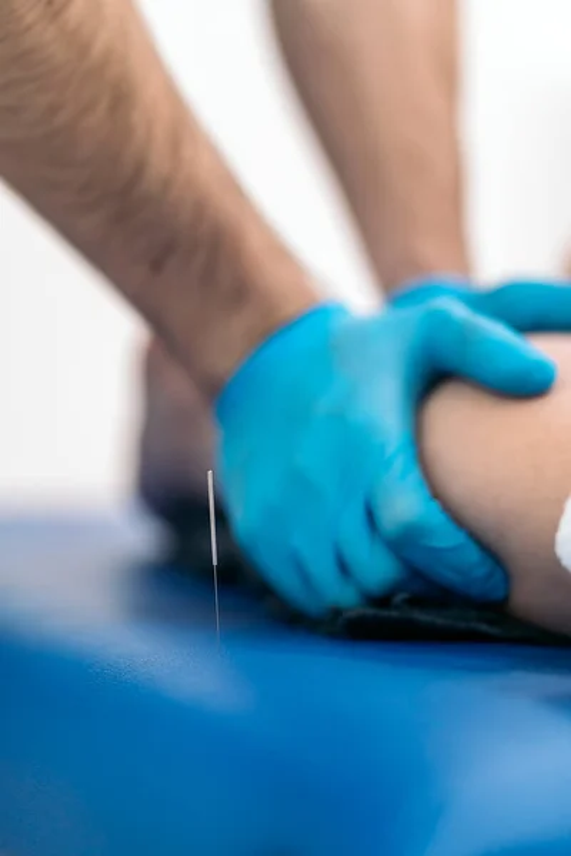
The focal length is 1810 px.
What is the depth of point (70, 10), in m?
0.604
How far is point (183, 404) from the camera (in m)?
0.864
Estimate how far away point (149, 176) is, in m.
0.641
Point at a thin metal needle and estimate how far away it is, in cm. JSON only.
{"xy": [214, 549], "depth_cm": 61.3}
